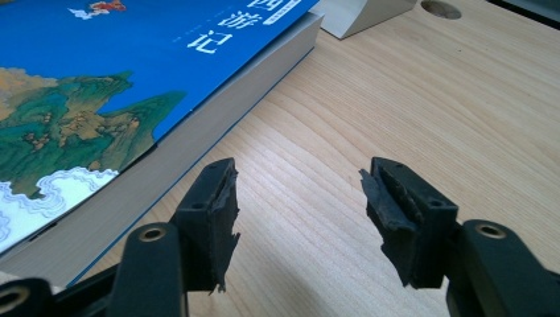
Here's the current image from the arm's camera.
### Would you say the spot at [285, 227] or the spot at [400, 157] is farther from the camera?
The spot at [400, 157].

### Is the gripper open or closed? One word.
Open

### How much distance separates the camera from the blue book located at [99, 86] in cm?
14.8 cm.

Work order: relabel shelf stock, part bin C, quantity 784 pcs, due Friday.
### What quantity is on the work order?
784 pcs

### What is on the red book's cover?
The book is blue, with painted green mountains.

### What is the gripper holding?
Nothing, it's empty.

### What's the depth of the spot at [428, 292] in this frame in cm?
13.6 cm.

